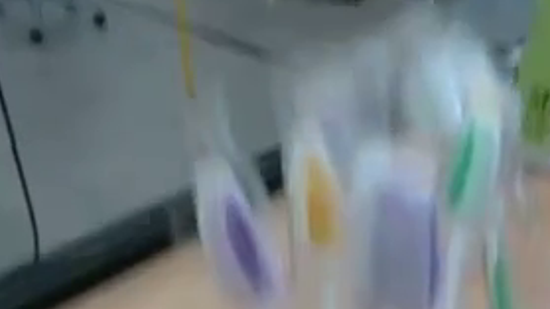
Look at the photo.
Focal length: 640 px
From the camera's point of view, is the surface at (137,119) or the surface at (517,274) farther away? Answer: surface at (137,119)
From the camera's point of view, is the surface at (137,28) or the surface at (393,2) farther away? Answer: surface at (393,2)
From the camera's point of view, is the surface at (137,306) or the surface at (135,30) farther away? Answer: surface at (135,30)
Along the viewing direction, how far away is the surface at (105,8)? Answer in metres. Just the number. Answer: 3.86
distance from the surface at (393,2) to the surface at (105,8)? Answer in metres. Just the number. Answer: 1.80
